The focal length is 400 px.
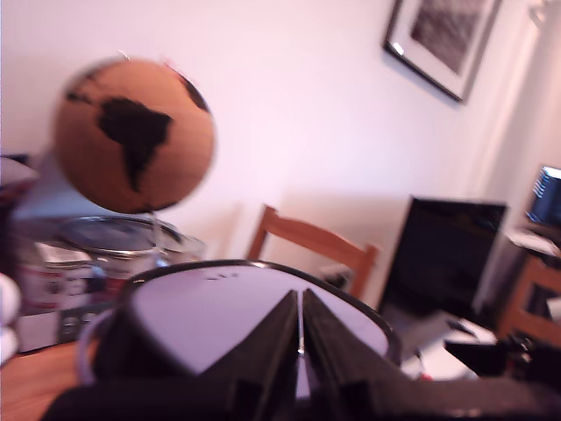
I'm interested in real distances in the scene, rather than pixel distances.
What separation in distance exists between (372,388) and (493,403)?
0.051 ft

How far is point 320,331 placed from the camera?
9.9 cm

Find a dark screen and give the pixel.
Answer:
(447, 254)

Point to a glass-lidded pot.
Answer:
[113,237]

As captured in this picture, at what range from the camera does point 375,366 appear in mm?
82

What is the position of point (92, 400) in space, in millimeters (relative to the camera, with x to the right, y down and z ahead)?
(-26, 27, 55)

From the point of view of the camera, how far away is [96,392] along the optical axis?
0.057 m

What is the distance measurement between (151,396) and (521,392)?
0.166 feet

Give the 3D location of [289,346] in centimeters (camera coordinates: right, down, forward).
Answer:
(0.2, 3.5, 10.2)

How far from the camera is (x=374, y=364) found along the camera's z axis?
8.3 centimetres

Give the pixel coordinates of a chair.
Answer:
(307, 241)

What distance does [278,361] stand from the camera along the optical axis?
0.285 feet

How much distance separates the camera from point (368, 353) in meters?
0.088

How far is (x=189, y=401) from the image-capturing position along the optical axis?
54 mm

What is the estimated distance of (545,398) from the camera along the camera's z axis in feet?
0.173

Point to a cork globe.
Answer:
(133, 136)
